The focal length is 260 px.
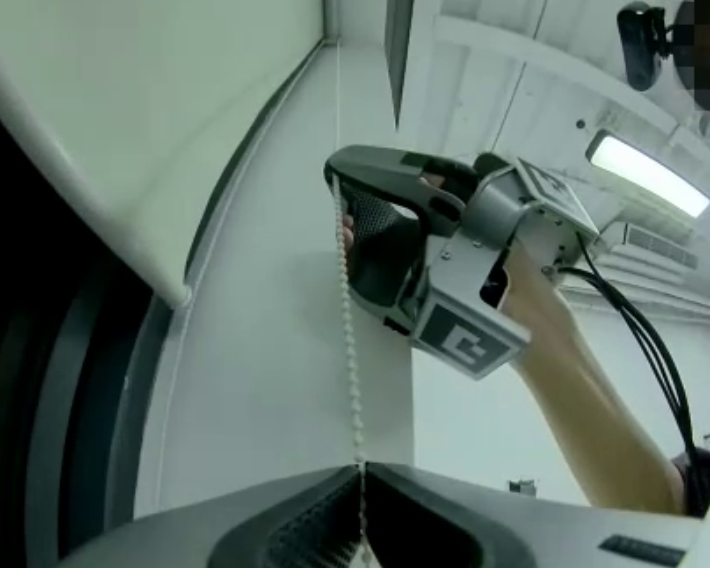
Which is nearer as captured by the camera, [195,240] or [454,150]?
[195,240]

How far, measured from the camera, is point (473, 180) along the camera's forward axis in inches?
6.66

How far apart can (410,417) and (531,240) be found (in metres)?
0.163

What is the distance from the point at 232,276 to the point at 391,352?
0.588 feet

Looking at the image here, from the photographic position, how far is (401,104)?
4.063 feet

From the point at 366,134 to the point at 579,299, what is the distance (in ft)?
9.277

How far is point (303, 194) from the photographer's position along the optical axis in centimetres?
33.8

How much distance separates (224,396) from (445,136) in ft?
6.078

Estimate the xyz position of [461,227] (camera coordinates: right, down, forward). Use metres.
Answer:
(0.059, -0.033, 0.145)

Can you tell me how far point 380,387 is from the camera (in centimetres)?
20.2

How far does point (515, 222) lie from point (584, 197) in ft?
8.151

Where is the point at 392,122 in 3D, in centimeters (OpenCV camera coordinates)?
(6.5, -29.3, 45.4)

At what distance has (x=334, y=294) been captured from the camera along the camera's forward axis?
0.843ft

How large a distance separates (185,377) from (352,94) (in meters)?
0.622

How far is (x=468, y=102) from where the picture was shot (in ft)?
4.548

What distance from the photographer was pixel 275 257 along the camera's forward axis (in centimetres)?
28.1

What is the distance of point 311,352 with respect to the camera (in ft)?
0.740

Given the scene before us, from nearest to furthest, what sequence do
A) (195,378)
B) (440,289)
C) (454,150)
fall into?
(440,289) → (195,378) → (454,150)

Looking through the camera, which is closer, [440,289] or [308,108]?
[440,289]

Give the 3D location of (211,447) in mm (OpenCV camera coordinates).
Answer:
(-123, 131, 179)

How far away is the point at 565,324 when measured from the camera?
14.4cm

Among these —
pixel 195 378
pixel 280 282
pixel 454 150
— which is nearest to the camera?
pixel 195 378
